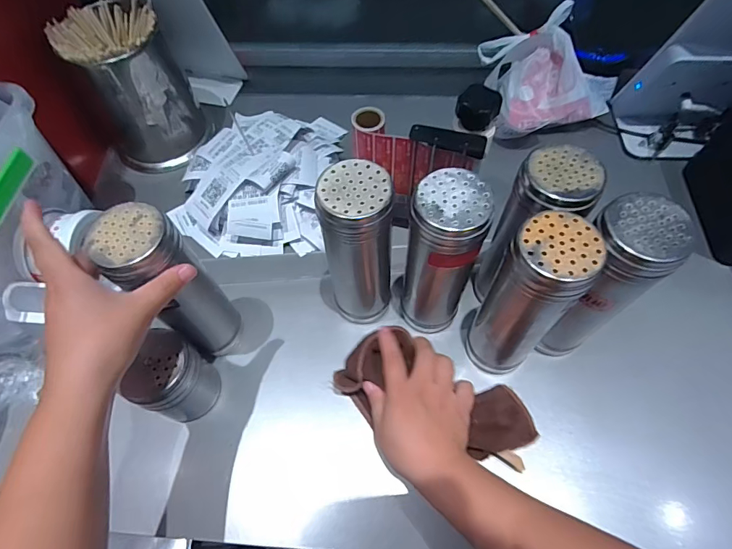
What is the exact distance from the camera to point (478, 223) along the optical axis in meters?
0.311

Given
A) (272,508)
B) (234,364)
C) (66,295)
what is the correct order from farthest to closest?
(234,364) > (272,508) > (66,295)

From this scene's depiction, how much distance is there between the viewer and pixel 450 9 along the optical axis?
2.324ft

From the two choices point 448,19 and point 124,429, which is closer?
point 124,429

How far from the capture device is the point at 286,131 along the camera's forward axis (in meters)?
0.549

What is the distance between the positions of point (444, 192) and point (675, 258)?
0.532ft

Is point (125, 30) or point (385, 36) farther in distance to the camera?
point (385, 36)

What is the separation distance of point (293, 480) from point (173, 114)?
48.9 cm

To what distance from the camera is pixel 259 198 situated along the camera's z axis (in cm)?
51.2

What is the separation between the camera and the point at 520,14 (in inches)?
25.45

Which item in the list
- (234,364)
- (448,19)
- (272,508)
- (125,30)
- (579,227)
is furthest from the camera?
(448,19)

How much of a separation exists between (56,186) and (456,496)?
0.530 meters

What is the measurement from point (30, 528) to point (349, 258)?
10.92 inches

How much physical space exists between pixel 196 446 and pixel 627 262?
420mm

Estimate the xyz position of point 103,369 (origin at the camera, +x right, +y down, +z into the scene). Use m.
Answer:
(-0.168, 0.061, 0.270)

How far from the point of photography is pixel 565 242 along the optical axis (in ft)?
0.988

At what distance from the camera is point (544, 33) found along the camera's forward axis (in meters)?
0.571

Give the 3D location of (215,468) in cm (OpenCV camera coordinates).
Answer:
(-15.0, 19.3, 42.1)

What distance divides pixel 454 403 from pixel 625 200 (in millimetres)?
219

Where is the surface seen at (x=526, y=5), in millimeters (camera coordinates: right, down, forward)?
(240, -405, 648)

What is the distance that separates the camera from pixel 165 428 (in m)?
0.433

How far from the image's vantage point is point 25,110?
43.3cm

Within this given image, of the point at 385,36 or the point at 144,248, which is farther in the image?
the point at 385,36
